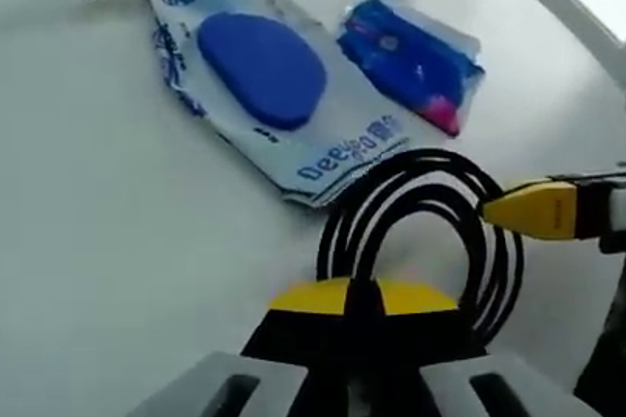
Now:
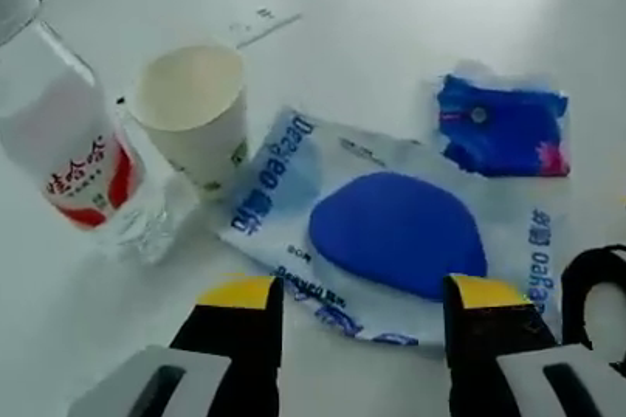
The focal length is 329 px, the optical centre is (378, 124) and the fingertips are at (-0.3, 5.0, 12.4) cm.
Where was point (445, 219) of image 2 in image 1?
[302, 70]
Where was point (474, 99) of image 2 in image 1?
[390, 26]
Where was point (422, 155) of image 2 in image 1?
[319, 32]
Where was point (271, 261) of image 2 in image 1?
[164, 22]
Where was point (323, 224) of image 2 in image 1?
[214, 23]
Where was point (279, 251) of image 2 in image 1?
[174, 22]
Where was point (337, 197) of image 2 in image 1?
[235, 16]
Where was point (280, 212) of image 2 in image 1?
[194, 7]
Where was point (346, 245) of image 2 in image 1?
[217, 42]
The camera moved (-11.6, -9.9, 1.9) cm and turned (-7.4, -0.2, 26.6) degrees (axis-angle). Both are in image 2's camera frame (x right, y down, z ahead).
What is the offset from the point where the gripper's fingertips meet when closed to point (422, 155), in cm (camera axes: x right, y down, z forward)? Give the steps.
Match in image 1: (319, 32)
Lens distortion: small
Corrected for the turn = (319, 32) rotated by (7.4, 0.2, -26.6) degrees = (272, 24)
Shift in x = 272 - 422 = -150 px
Pixels from centre = 272 - 378 = -106 px
Depth = (focal length · move right - pixels from centre · move ahead) / shift = (329 · (-11.6) - (-106) · 1.9) / (-150) = (-3816.4 - (-201.4)) / (-150) = -3615 / (-150) = 24.1 cm
Right of the camera = (x - centre x) · depth / focal length = (422 - 378) · 24.1 / 329 = 3.2 cm
Down from the camera = (y - centre y) · depth / focal length = (155 - 124) · 24.1 / 329 = 2.3 cm
From the fingertips = (right, down, depth) - fingertips = (3.2, 2.3, 24.1) - (-0.3, 5.0, 12.4) = (3.5, -2.7, 11.7) cm
If I closed now, would that point be between the fingertips? no
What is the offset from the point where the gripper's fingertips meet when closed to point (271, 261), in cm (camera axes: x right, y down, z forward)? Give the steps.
Match in image 1: (164, 22)
Lens distortion: large, but it mostly cancels out here
Corrected for the turn = (164, 22) rotated by (7.4, 0.2, -26.6) degrees = (126, 87)
Shift in y = 87 - 261 = -174 px
Pixels from centre = 87 - 124 = -37 px
Depth = (focal length · move down - pixels from centre · move ahead) / shift = (329 · (-9.9) - (-37) · 1.9) / (-174) = (-3257.1 - (-70.3)) / (-174) = -3186.8 / (-174) = 18.3 cm
Right of the camera ≈ -6.6 cm
Down from the camera ≈ 8.4 cm
From the fingertips = (right, down, depth) - fingertips = (-6.6, 8.4, 18.3) - (-0.3, 5.0, 12.4) = (-6.3, 3.4, 5.9) cm
If I closed now, would that point be between the fingertips? no
